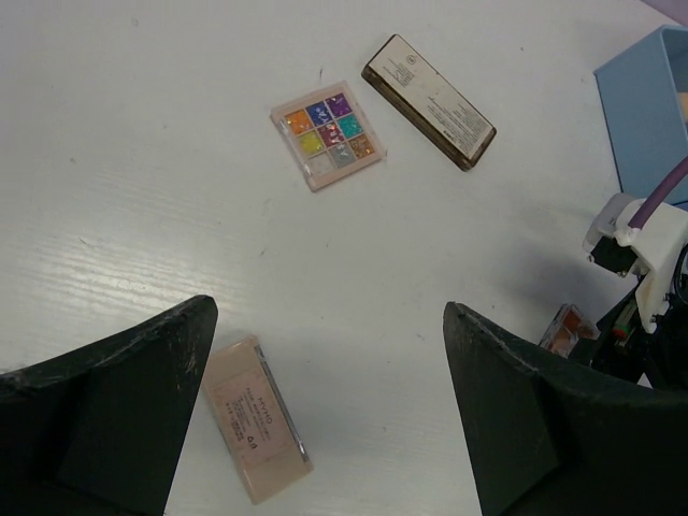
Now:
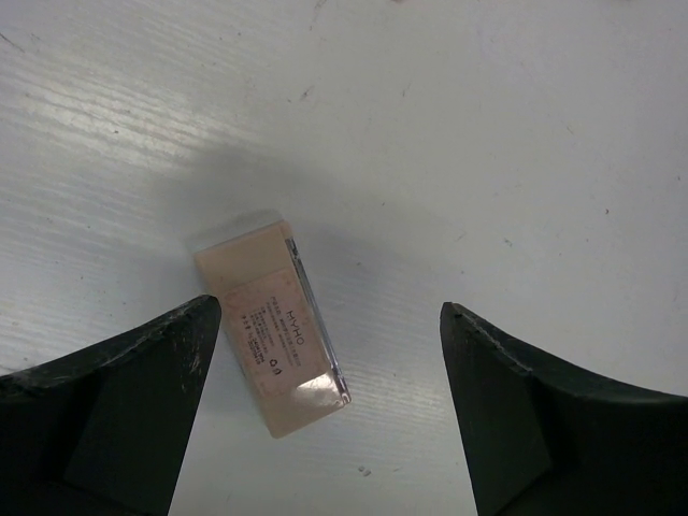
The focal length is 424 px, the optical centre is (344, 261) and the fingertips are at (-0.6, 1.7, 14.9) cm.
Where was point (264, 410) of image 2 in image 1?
[246, 478]
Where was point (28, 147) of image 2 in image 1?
[89, 302]
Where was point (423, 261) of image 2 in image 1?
[356, 356]
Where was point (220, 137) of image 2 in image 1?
[209, 284]
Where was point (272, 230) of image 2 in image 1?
[244, 342]
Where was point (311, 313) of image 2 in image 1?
[276, 398]
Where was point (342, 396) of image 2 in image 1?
[306, 464]
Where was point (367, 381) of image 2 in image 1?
[324, 452]
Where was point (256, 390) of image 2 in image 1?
[238, 462]
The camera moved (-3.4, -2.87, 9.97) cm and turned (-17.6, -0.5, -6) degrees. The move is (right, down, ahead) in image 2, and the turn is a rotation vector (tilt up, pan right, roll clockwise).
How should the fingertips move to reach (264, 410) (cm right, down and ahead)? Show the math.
Same point in image 1: (246, 478)
Lens distortion: small
Without the rotation = (246, 478) rotated by (17.6, 0.5, 6) degrees = (245, 322)
Disparity in y = 322 - 410 = -88 px
Pixels from centre = 322 - 261 = 61 px
Depth = (focal length * move down - pixels from centre * move ahead) / disparity = (424 * (-2.87) - 61 * 9.97) / (-88) = (-1216.88 - 608.17) / (-88) = -1825.05 / (-88) = 20.7 cm
Right of the camera = (x - centre x) * depth / focal length = (264 - 344) * 20.7 / 424 = -3.9 cm
Down from the camera = (y - centre y) * depth / focal length = (410 - 261) * 20.7 / 424 = 7.3 cm
From the fingertips = (right, down, depth) - fingertips = (-3.9, 7.3, 20.7) - (-0.6, 1.7, 14.9) = (-3.3, 5.6, 5.8) cm
Between the fingers? no
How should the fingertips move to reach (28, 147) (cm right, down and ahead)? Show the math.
Same point in image 1: (89, 302)
Lens distortion: small
Without the rotation = (89, 302) rotated by (17.6, 0.5, 6) degrees = (91, 143)
Disparity in x = 91 - 28 = 63 px
Pixels from centre = 91 - 344 = -253 px
Depth = (focal length * move right - pixels from centre * move ahead) / disparity = (424 * (-3.4) - (-253) * 9.97) / 63 = (-1441.6 - (-2522.41)) / 63 = 1080.81 / 63 = 17.2 cm
Right of the camera: about -13.0 cm
Down from the camera: about -4.7 cm
From the fingertips = (right, down, depth) - fingertips = (-13.0, -4.7, 17.2) - (-0.6, 1.7, 14.9) = (-12.4, -6.4, 2.3) cm
Between the fingers? no
